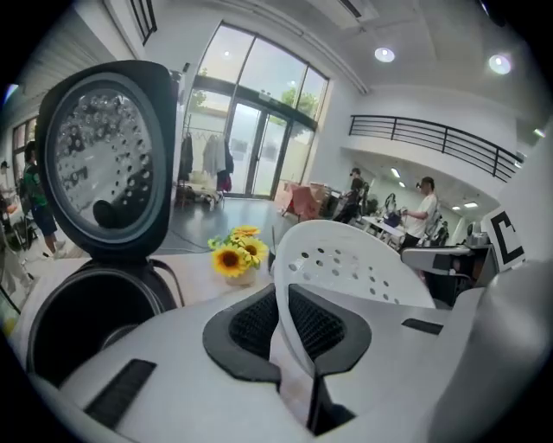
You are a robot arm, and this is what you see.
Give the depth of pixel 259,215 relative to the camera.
2.79 meters
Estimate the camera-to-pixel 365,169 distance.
5.48 meters
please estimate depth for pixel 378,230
3.55 meters
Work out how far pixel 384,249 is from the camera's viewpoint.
0.16 meters
